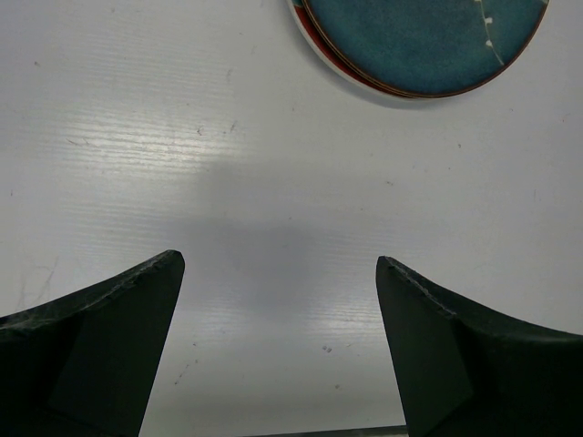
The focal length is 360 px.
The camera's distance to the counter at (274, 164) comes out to eleven inches.
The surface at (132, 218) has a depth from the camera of eleven inches.
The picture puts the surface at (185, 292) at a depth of eleven inches.
